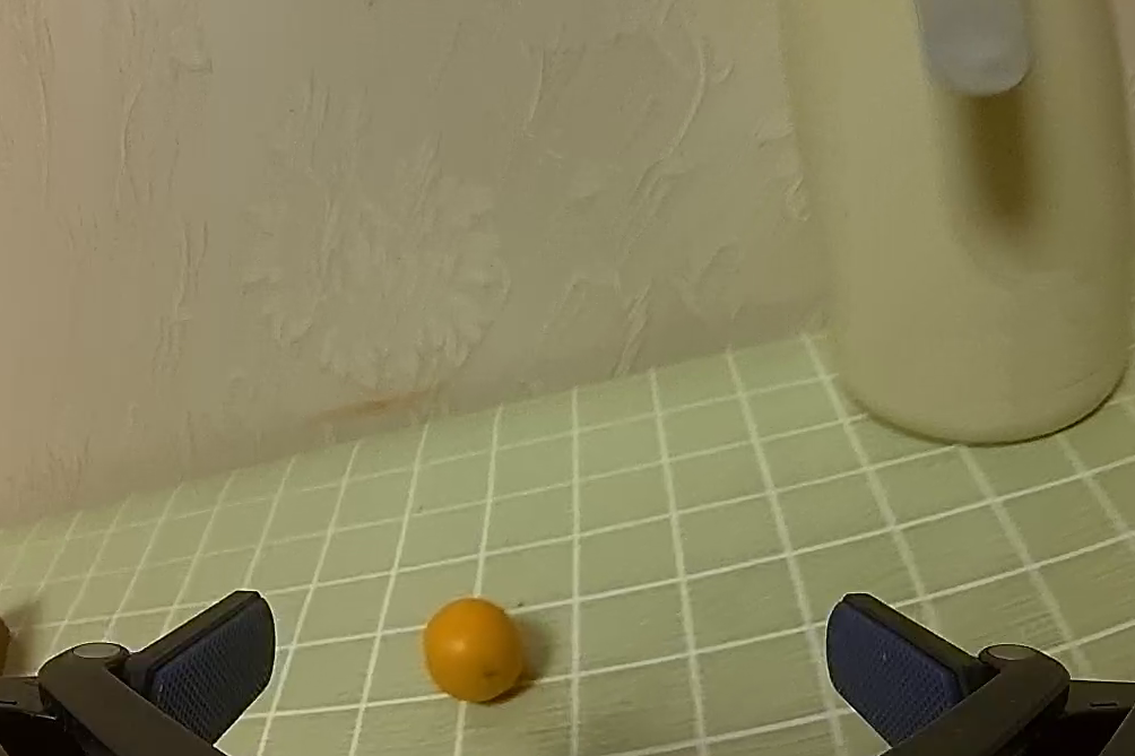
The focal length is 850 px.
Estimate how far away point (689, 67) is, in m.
0.353
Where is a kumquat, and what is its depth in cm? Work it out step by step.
Location: (473, 648)
Edge pixels: (423, 659), (525, 641)
Size in the image = sqrt((525 - 423)**2 + (659 - 641)**2) = 104 px
True size ~ 3.2 cm
Depth = focal length * true size / size in the image = 850 * 3.2 / 104 = 26.2 cm
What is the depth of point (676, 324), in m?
0.416
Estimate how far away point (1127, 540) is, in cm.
22.6
